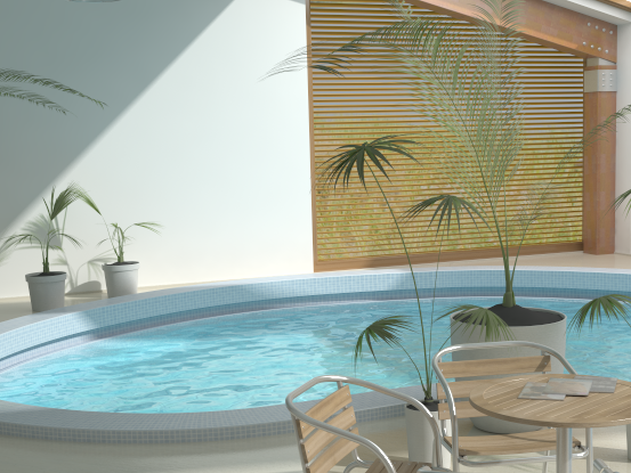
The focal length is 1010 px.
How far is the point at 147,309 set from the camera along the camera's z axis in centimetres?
1056

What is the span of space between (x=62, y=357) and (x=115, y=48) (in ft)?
12.7

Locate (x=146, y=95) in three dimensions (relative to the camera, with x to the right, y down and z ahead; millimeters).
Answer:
(-1919, -1605, 11640)

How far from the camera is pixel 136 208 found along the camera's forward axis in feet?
38.4

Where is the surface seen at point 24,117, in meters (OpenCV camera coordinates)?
(-3.17, -1.29, 11.18)

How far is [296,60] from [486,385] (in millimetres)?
8833

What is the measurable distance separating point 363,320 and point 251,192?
2.40 metres

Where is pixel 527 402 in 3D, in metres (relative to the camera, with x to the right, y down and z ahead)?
(0.77, 0.60, 3.62)

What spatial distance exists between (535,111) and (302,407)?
547 inches

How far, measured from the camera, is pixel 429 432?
16.4ft

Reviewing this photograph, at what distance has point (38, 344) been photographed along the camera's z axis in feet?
31.1

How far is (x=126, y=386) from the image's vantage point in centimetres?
813

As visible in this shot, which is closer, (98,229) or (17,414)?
(17,414)

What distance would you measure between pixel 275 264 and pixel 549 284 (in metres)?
3.28

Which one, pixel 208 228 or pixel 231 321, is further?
pixel 208 228

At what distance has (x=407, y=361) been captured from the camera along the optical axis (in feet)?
28.6

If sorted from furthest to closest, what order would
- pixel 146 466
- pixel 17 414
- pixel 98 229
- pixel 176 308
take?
pixel 98 229 > pixel 176 308 > pixel 17 414 > pixel 146 466

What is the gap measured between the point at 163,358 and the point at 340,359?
1.62 metres

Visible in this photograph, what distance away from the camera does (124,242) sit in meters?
10.8

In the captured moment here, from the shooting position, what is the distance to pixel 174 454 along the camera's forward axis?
18.0 ft

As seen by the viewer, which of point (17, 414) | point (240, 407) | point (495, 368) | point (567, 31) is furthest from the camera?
point (567, 31)

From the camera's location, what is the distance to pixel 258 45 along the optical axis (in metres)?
12.1

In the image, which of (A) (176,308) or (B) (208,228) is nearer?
(A) (176,308)
